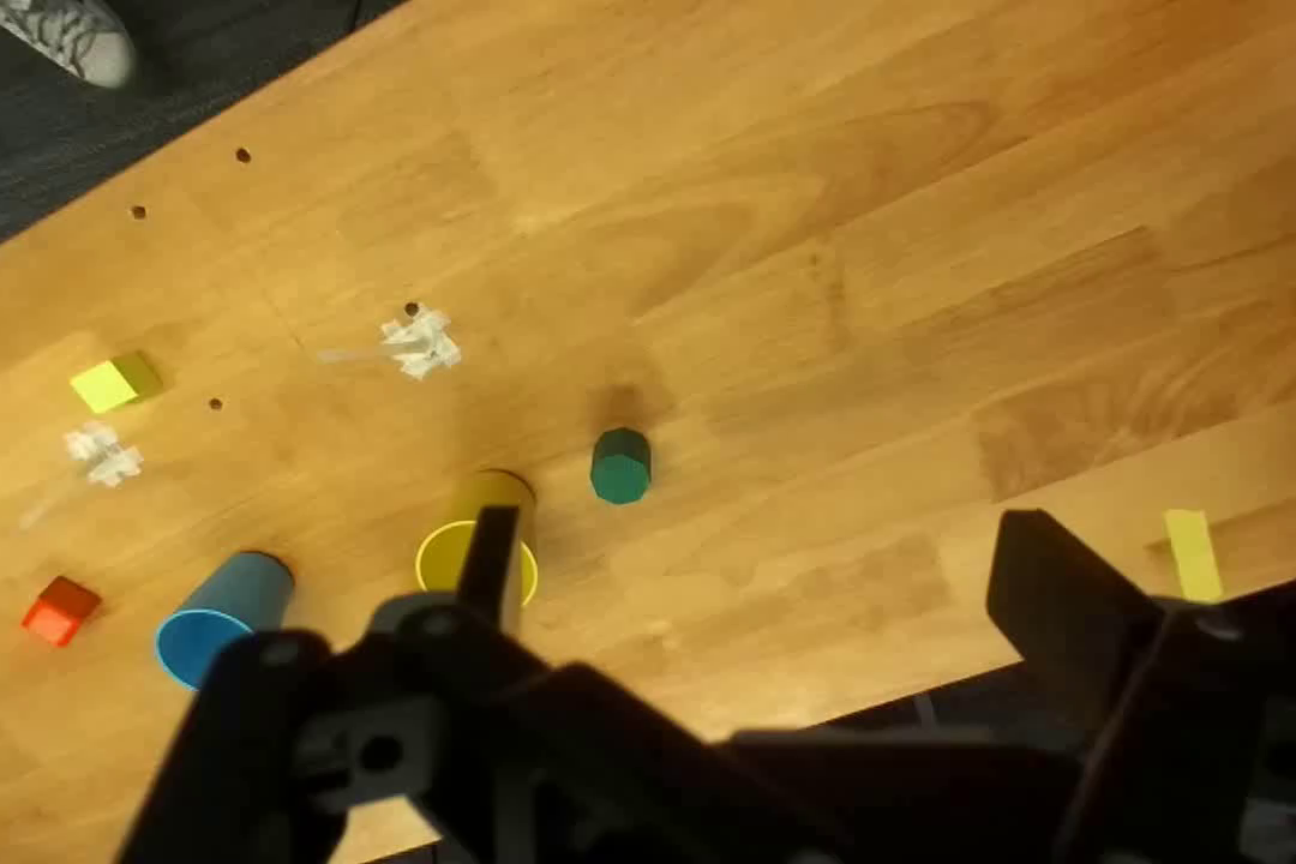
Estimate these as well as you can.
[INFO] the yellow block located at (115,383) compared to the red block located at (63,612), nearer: yellow block
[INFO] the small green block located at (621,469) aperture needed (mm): 39
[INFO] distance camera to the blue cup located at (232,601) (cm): 59.8
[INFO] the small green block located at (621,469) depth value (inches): 22.2
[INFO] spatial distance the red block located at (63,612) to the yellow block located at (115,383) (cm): 21.4
